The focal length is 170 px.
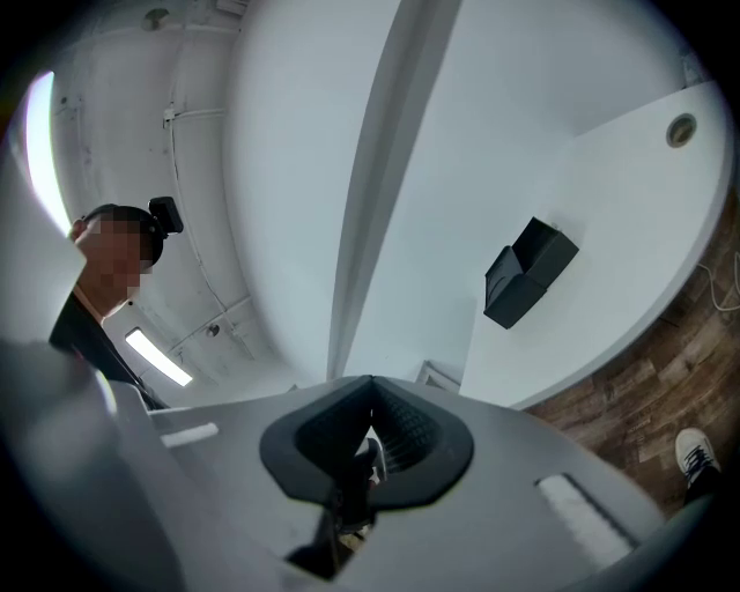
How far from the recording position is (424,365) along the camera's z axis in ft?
3.449

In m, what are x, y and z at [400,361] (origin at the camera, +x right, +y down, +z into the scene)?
(0.215, 0.506, 1.242)

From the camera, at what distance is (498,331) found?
42.0cm

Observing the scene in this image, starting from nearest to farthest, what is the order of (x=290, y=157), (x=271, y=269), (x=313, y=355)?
(x=290, y=157) → (x=271, y=269) → (x=313, y=355)

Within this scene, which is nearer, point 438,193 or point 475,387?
point 475,387

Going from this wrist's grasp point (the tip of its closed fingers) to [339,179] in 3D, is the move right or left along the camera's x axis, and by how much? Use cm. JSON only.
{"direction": "left", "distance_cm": 12.5}

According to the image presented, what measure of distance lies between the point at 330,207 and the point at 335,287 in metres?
0.453

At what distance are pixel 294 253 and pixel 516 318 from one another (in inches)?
46.23

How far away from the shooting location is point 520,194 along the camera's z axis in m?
0.444

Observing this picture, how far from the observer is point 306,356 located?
201.0 cm

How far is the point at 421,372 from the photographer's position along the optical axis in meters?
1.021

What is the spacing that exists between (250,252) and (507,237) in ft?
6.675

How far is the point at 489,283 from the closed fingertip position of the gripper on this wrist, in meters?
0.530

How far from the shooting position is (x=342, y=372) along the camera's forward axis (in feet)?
6.525

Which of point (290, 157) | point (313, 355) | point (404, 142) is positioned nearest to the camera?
point (404, 142)

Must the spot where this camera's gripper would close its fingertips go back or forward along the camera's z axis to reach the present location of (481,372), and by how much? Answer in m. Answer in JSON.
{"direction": "forward", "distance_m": 0.283}

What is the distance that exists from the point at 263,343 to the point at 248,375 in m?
0.726

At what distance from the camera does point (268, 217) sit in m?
1.071

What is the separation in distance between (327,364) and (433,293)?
4.579 feet

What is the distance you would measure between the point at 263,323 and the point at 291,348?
2.769ft

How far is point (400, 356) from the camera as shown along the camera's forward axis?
3.985 feet

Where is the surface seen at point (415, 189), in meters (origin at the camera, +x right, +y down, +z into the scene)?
(0.180, -0.428, 0.643)

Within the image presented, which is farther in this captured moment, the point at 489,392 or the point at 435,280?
the point at 435,280

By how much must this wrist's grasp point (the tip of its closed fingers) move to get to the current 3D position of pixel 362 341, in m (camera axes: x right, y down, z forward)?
(-0.069, 0.342, 1.290)

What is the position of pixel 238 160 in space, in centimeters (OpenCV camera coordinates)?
(-105.7, -106.1, 98.4)

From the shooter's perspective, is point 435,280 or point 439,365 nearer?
point 435,280

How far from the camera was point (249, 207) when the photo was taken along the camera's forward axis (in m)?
1.181
